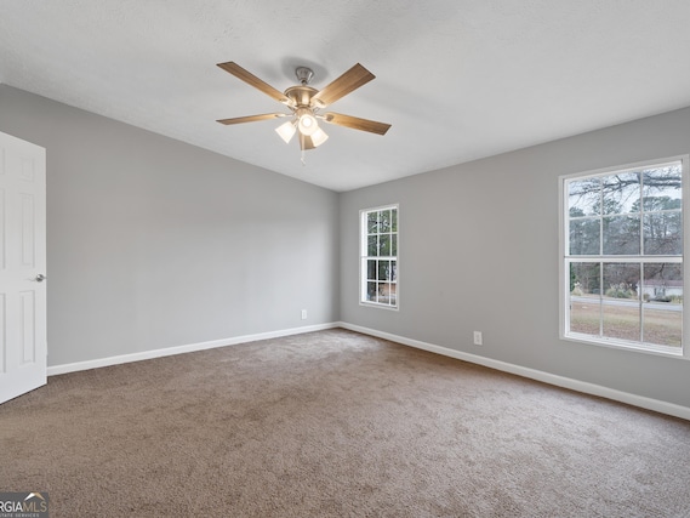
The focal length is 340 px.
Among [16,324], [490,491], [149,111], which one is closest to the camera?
[490,491]

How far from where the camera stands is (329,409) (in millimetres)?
2720

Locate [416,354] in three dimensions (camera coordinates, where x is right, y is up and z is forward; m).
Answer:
(0.90, -1.20, 4.20)

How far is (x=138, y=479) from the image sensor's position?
189 centimetres

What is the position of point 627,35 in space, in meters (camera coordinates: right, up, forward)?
(1.59, 1.25, 1.84)

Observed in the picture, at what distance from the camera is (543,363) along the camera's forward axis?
10.6 feet

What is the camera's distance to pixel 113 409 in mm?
2769

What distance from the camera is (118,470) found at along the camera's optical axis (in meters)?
1.97

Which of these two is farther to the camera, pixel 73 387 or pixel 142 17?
pixel 73 387

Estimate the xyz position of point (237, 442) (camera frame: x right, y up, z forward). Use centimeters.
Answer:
(-70, -120, 225)

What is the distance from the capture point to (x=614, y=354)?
278 cm

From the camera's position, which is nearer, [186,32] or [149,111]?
[186,32]

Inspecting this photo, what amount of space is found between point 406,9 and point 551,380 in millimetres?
3294

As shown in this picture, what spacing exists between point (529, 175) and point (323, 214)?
126 inches

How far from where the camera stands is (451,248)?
411cm

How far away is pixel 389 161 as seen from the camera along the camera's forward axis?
423 cm

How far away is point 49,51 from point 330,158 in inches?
106

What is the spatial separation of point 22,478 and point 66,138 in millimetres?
3223

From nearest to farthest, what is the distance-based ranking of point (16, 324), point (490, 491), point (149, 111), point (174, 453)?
point (490, 491) → point (174, 453) → point (16, 324) → point (149, 111)

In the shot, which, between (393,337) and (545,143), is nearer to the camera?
(545,143)

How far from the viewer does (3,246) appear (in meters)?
2.91

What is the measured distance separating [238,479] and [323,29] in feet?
8.83

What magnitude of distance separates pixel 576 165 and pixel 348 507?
10.7 feet
